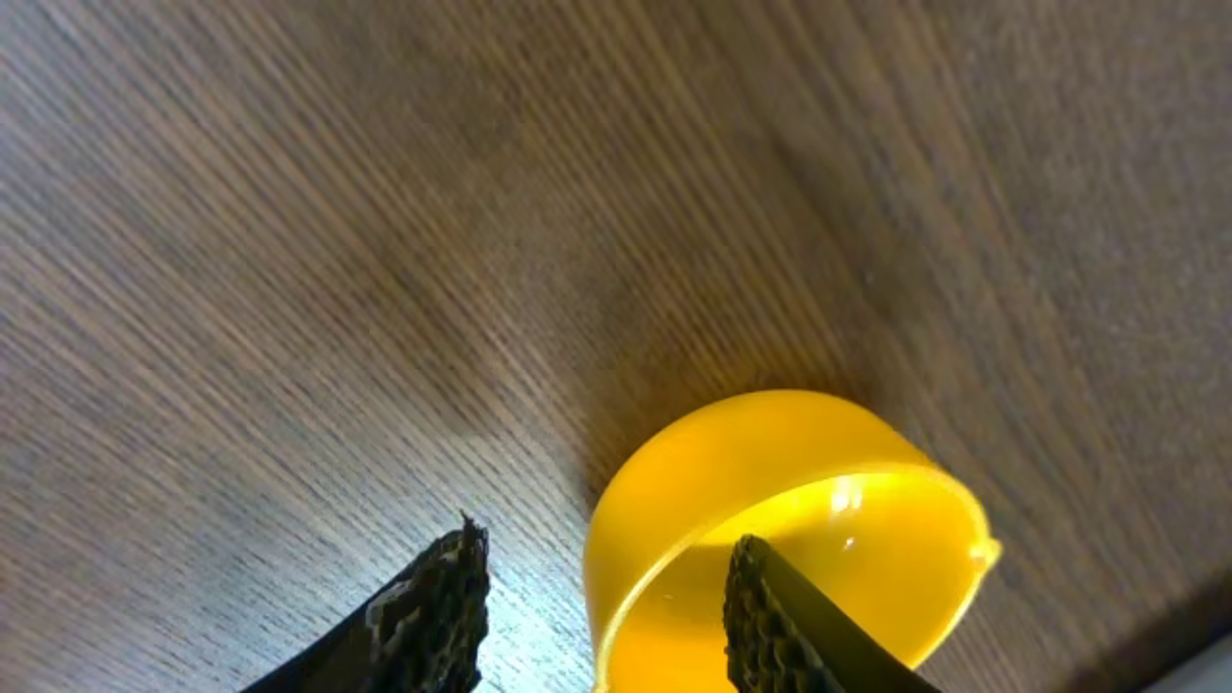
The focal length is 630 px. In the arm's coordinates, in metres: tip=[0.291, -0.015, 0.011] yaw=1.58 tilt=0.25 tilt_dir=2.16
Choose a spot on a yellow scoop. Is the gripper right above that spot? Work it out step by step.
Yellow scoop: pixel (811, 480)
Going straight down, the gripper lands at: (609, 565)
Error right in the picture ≈ 0.027 m
Error up in the picture ≈ 0.017 m
Picture right, in the arm's axes = (cos(yaw), sin(yaw)) = (cos(1.58), sin(1.58)) = (-0.009, 1.000)
Picture up, in the arm's axes = (-sin(yaw), cos(yaw)) = (-1.000, -0.009)
Move = error right × picture right + error up × picture up = 0.027 × (-0.009, 1.000) + 0.017 × (-1.000, -0.009) = (-0.017, 0.027) m
New position = tip + move = (0.291, -0.015) + (-0.017, 0.027) = (0.274, 0.012) m
Length of the move = √((-0.017)² + 0.027²) = 0.032 m
Lined up (within 0.02 m)? 0.032 ≥ 0.02, so no
